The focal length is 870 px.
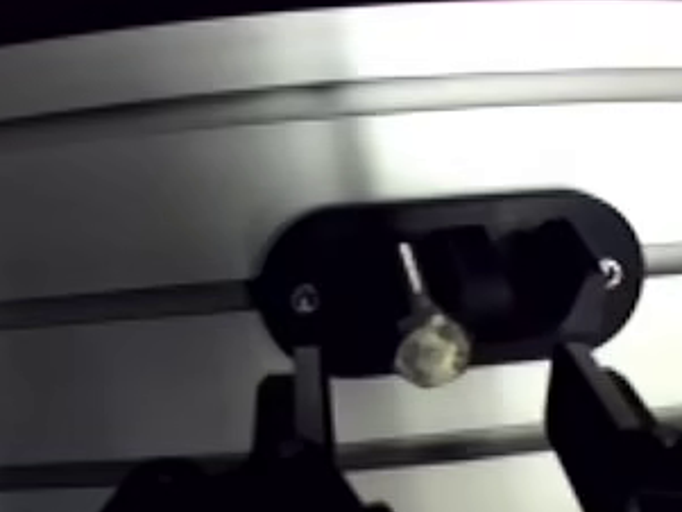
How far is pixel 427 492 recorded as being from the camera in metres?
0.248

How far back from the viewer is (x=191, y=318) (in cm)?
23.4

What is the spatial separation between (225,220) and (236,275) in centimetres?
1.5

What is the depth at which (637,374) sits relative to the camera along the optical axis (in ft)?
0.802

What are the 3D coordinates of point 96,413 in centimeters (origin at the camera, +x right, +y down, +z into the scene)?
(-6.9, 4.5, 23.8)

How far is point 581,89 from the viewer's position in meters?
0.231

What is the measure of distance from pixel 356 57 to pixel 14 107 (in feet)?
0.302

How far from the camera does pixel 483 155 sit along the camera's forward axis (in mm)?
230

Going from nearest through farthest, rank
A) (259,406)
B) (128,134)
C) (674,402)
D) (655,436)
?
(655,436) → (259,406) → (128,134) → (674,402)

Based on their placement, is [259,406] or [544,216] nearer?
[259,406]

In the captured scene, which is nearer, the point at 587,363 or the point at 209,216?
the point at 587,363

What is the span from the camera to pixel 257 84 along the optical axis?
0.732ft

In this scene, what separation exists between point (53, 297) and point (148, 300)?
27 mm

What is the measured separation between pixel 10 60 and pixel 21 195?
1.47 inches

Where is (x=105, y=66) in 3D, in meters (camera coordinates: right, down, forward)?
(-0.061, -0.050, 0.220)

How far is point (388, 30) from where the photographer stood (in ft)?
0.730

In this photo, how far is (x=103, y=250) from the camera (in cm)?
22.9
